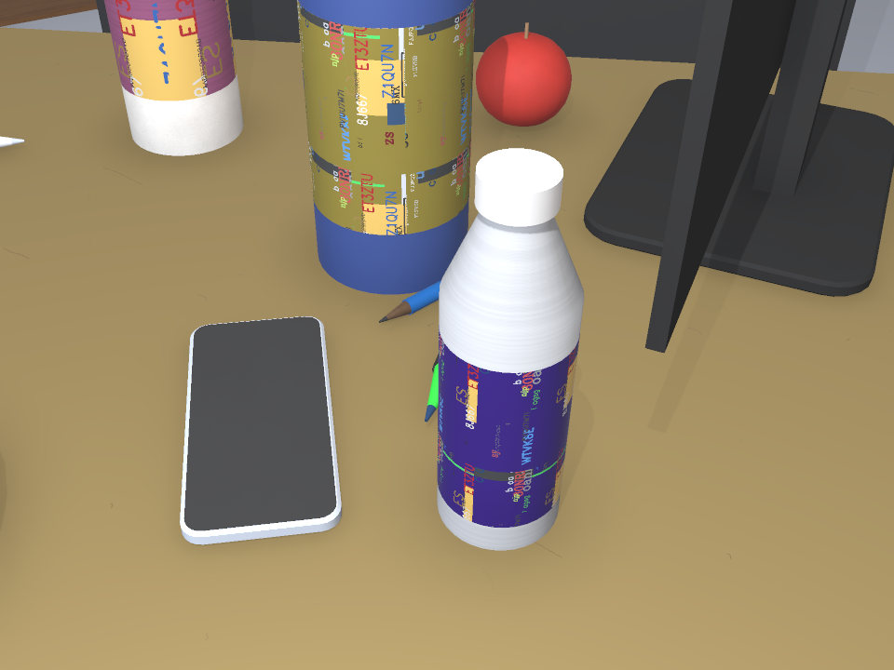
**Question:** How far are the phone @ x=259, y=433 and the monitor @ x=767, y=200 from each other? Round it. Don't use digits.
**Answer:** thirty-five centimetres

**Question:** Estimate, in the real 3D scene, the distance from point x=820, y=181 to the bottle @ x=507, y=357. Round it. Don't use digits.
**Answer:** thirty-seven centimetres

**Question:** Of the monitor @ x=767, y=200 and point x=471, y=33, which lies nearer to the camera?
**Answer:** point x=471, y=33

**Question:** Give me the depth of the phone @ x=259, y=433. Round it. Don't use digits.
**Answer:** forty-eight centimetres

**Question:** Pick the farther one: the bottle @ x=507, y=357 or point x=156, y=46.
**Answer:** point x=156, y=46

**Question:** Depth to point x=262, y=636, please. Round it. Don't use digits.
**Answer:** forty-one centimetres

